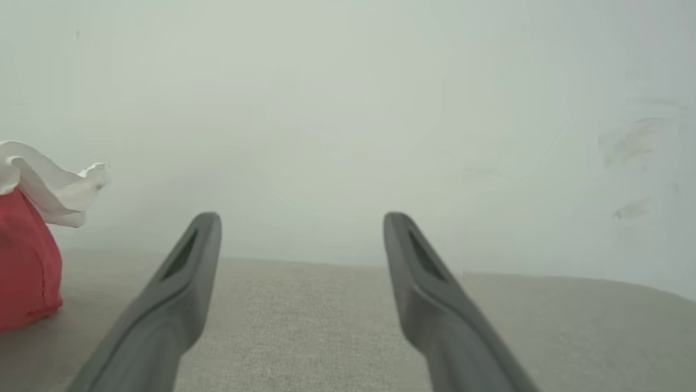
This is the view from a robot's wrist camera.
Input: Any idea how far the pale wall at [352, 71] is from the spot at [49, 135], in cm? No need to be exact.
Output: I'd say 46 cm.
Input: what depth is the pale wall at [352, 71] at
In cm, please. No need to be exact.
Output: Depth: 53 cm.
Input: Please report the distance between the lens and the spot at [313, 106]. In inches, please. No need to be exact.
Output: Close to 22 in.
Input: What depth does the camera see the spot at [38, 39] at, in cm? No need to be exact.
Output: About 52 cm from the camera.
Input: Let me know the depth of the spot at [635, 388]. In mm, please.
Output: I'd say 304 mm.
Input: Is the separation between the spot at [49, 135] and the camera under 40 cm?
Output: No
